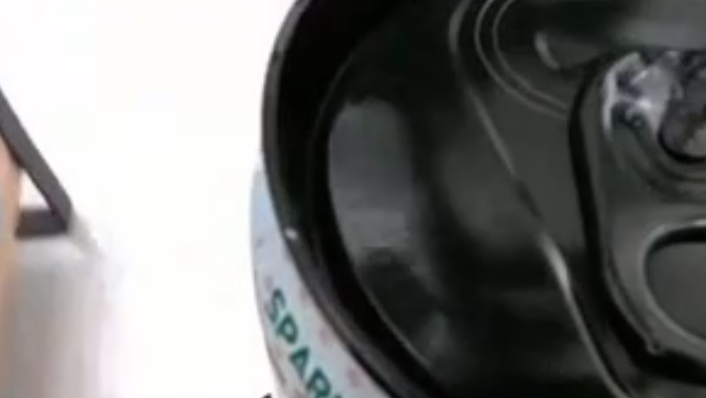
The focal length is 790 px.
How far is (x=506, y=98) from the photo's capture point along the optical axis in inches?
2.73

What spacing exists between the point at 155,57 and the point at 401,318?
28.7 cm

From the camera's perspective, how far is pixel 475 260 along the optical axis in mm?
61

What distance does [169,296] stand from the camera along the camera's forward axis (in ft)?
0.870

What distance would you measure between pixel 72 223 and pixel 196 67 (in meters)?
0.081

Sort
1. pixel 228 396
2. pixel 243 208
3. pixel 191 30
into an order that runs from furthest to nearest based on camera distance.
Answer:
pixel 191 30
pixel 243 208
pixel 228 396

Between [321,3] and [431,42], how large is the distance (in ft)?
0.035

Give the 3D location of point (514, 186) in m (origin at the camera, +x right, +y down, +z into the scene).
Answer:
(0.013, -0.001, 0.064)

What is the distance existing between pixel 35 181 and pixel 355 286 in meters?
0.222

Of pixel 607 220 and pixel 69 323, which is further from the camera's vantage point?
pixel 69 323

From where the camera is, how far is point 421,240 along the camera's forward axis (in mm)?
63

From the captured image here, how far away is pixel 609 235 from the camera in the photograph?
0.061 metres

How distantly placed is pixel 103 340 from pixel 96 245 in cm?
3.7

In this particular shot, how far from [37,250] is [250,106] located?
0.303 ft

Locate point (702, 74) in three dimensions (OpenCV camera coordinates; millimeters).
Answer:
(31, -11, 69)

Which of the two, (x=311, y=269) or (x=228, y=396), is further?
(x=228, y=396)

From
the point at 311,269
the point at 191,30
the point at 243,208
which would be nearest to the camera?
the point at 311,269

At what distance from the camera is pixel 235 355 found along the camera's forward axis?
0.826ft

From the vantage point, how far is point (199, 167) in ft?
0.969

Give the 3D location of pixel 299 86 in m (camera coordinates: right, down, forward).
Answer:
(-0.004, -0.009, 0.068)

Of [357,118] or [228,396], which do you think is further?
[228,396]

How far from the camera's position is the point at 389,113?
7.0 centimetres

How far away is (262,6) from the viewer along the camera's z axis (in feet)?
1.122
